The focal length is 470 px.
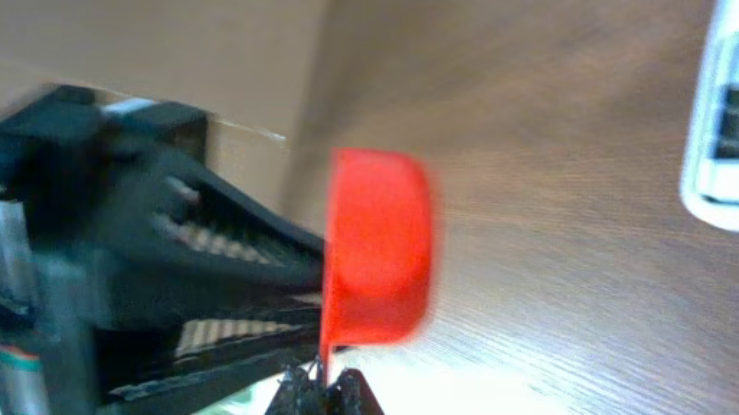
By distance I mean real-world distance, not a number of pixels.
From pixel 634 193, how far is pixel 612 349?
6.7 centimetres

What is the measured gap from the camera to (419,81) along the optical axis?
1.431ft

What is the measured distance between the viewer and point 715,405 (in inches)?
6.48

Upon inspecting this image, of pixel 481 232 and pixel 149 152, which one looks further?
pixel 481 232

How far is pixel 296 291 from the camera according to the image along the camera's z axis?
0.421ft

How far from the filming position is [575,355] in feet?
0.72

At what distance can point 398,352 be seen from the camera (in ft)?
1.18

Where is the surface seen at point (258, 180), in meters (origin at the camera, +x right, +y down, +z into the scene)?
(-0.203, -0.048, 0.843)

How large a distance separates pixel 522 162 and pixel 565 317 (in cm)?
9.6

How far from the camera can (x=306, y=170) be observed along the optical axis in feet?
2.43

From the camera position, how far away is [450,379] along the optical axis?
0.29 m

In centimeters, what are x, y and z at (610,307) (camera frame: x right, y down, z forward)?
(10.4, 4.3, 20.9)

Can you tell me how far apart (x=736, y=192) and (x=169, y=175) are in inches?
7.08

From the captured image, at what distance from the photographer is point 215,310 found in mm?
118

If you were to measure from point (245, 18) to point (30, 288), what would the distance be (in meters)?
0.81

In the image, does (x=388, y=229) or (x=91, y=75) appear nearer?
(x=388, y=229)

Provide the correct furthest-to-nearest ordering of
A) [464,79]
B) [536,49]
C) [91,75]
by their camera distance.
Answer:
1. [91,75]
2. [464,79]
3. [536,49]

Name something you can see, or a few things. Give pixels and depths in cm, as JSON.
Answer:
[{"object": "red cup", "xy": [379, 245], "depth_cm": 9.5}]
